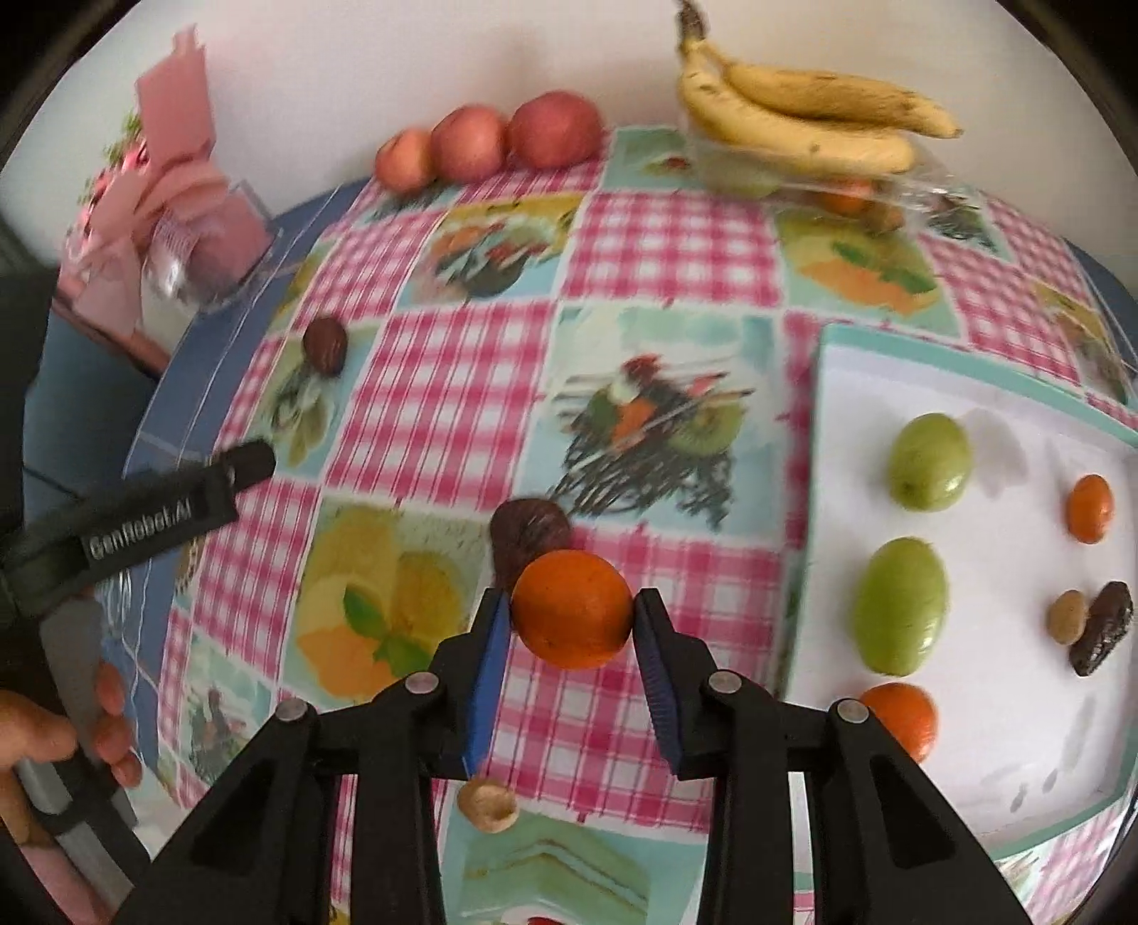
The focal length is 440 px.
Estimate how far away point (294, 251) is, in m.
0.359
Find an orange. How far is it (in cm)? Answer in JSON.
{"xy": [570, 605], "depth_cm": 10.7}
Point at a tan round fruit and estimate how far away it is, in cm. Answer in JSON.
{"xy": [488, 801], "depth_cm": 13.4}
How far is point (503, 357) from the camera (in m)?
0.223
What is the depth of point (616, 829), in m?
0.135
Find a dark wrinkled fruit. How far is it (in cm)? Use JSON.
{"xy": [527, 528], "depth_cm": 15.8}
